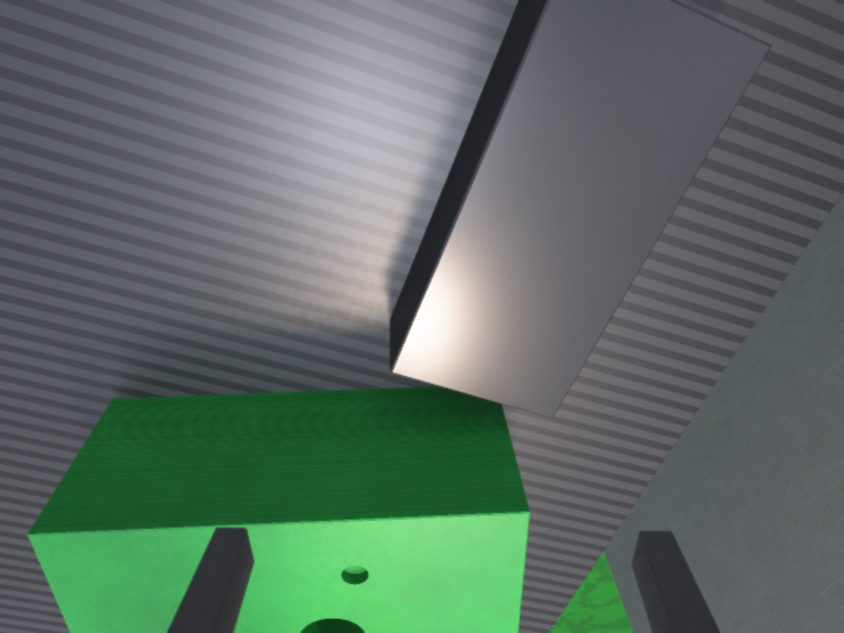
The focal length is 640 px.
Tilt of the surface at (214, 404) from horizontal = 90°
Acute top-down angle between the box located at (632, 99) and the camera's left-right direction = 69°
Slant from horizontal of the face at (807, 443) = 90°
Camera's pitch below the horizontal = 61°
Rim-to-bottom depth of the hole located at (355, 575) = 0.5 cm
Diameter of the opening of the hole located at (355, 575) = 1.0 cm
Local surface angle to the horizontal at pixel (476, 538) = 0°
